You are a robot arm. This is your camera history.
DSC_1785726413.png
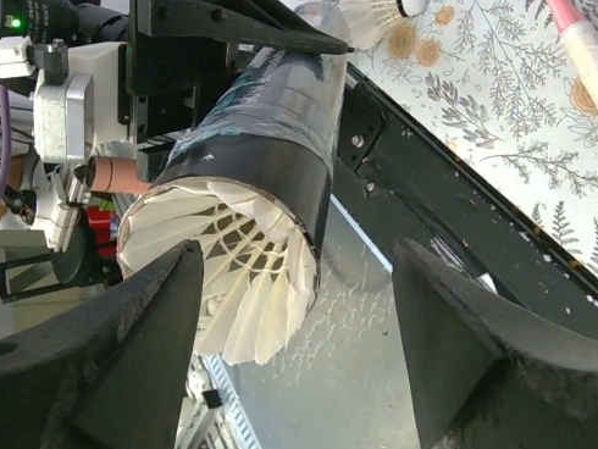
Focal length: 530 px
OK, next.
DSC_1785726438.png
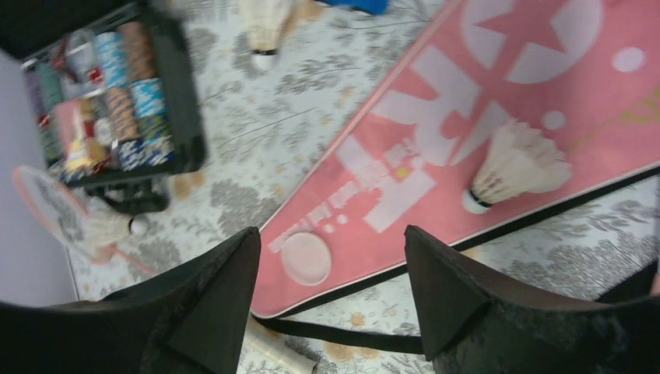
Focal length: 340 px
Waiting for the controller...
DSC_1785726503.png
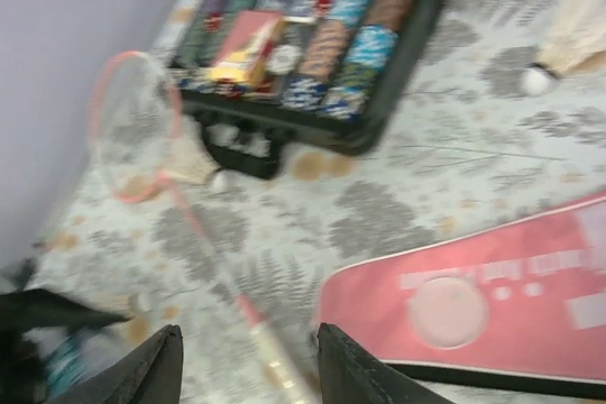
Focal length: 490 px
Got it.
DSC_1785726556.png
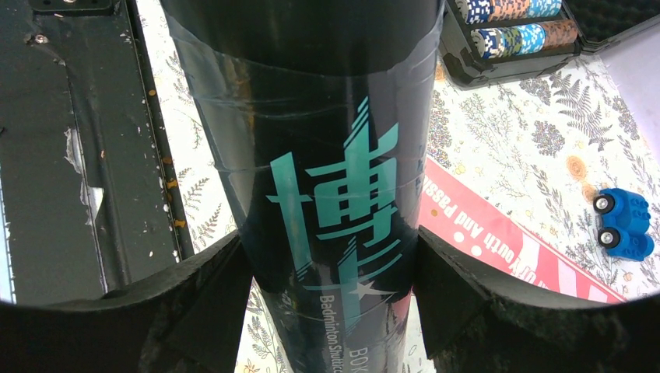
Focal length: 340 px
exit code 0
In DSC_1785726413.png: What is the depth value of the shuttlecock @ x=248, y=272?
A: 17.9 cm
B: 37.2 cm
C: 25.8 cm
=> A
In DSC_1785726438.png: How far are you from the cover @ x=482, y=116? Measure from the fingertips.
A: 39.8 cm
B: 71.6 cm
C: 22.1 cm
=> C
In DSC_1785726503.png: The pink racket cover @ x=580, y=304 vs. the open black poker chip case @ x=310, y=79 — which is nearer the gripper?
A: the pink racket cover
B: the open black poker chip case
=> A
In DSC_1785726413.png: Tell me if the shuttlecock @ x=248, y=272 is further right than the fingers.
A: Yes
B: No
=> B
